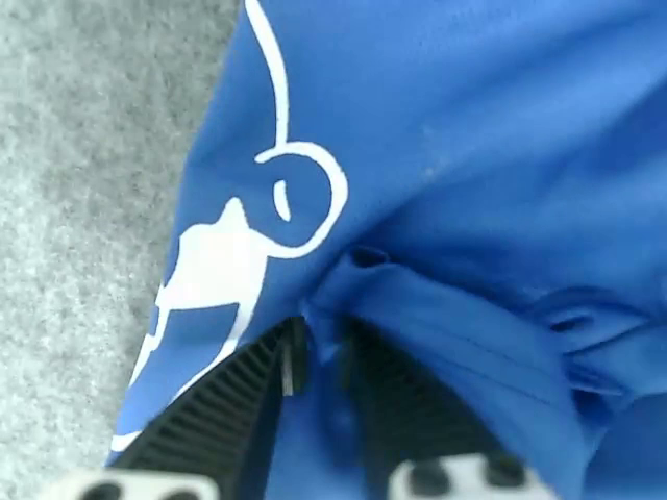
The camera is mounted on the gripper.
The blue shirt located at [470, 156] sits 10.9 cm from the camera.
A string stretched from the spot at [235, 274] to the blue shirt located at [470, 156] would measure 6.7 cm.
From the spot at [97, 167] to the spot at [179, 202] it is 2.6 cm.
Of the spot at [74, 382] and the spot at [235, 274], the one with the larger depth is the spot at [74, 382].
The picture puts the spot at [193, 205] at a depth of 12.3 cm.
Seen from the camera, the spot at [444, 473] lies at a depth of 7.4 cm.
